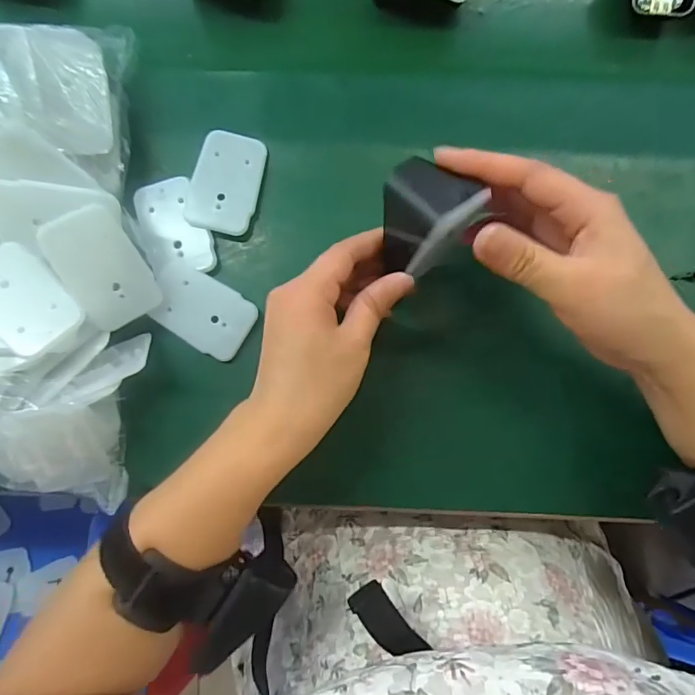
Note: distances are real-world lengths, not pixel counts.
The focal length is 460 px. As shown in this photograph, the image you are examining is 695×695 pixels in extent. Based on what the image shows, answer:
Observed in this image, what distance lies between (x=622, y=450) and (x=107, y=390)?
0.315 m

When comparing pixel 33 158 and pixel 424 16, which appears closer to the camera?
pixel 33 158

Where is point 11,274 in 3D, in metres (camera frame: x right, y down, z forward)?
(-0.191, -0.041, 0.262)

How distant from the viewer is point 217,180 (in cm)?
30.8

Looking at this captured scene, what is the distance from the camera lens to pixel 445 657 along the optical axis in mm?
219

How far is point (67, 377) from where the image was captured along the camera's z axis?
27.8cm

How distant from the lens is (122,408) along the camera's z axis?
0.960 feet

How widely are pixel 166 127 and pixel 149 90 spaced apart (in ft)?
0.098

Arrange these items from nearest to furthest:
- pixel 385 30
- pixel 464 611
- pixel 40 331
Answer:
pixel 40 331, pixel 464 611, pixel 385 30

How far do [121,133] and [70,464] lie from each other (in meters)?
0.211

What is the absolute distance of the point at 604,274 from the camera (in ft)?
0.696

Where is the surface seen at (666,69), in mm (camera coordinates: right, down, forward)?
(236, -206, 342)

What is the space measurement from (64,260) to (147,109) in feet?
0.413

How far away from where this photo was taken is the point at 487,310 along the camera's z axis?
31.9 cm

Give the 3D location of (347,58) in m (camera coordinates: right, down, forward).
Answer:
(0.000, -0.207, 0.331)

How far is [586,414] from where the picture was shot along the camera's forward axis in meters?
0.296

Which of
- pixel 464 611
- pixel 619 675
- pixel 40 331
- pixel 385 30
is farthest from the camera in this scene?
pixel 385 30

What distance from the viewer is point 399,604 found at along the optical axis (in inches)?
11.87

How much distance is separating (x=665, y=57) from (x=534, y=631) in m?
0.412

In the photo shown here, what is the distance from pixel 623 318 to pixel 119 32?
36.8 cm

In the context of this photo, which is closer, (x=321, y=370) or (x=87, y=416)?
(x=321, y=370)

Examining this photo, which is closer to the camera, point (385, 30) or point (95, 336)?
point (95, 336)

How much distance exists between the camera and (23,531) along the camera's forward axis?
21.23 inches
